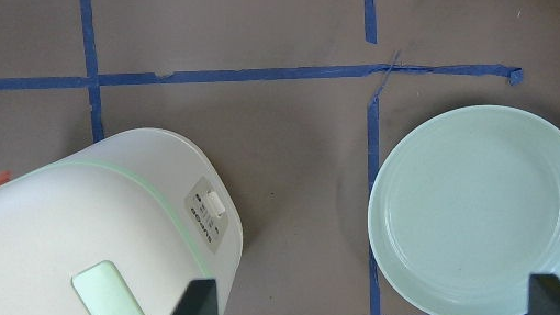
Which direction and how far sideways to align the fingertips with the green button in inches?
5.4 to the left

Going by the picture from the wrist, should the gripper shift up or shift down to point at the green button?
down

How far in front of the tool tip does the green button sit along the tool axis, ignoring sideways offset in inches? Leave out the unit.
4.6

